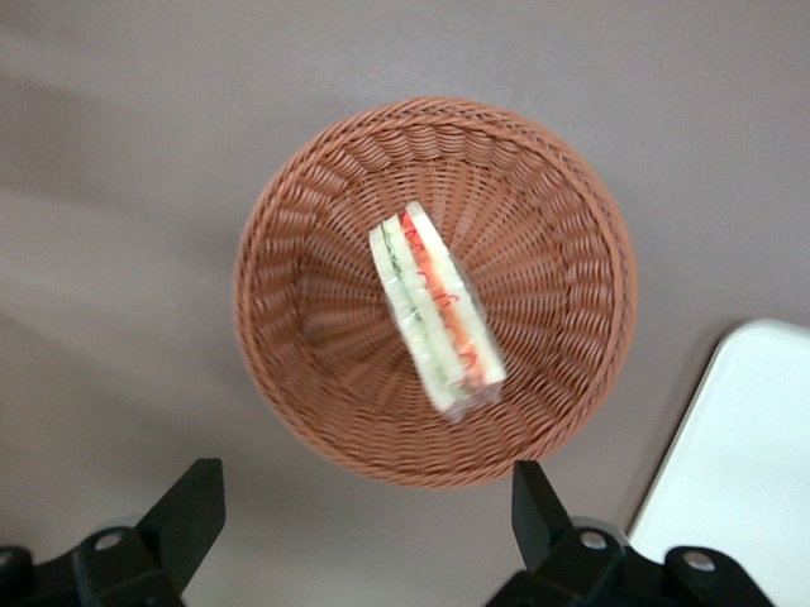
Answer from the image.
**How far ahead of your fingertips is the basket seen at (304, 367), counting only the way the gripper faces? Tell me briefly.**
Looks like 24.1 cm.

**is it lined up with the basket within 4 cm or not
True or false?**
False

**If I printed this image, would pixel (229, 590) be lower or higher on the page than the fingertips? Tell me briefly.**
Pixel (229, 590) is lower in the image.

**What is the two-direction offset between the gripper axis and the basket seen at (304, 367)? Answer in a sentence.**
The gripper should go 7.3 cm to the left and 3.5 cm down.

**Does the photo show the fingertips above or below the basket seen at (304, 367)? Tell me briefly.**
The fingertips appear below the basket seen at (304, 367) in the photo.

